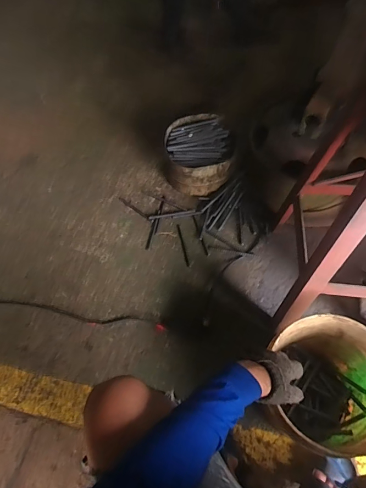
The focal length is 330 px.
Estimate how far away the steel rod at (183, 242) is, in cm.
123.6
